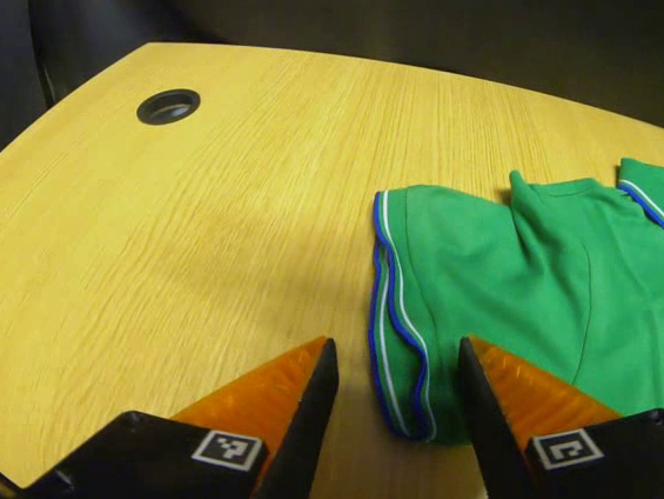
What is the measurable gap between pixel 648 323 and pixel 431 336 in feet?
0.413

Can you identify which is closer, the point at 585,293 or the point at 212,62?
the point at 585,293

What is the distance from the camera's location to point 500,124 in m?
0.257

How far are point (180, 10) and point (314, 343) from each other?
1.246 ft

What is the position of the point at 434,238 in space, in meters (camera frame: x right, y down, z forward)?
(0.051, -0.006, 0.183)

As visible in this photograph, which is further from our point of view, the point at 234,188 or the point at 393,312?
the point at 234,188

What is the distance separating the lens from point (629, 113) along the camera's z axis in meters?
0.274

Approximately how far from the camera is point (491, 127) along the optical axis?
25.4 cm

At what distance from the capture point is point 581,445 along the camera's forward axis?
6.4 cm

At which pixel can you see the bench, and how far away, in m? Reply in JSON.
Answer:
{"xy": [125, 259], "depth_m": 0.182}

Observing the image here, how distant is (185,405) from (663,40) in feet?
1.514

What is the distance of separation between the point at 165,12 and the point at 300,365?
0.401 metres

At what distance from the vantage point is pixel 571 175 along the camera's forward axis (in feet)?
0.733

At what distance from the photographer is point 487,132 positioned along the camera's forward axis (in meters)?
0.249

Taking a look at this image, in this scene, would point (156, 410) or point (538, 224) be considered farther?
point (538, 224)

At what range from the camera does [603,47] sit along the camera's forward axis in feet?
0.732

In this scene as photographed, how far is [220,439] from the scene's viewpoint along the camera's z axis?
81mm

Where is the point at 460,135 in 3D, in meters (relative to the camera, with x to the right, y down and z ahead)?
(0.091, -0.092, 0.246)
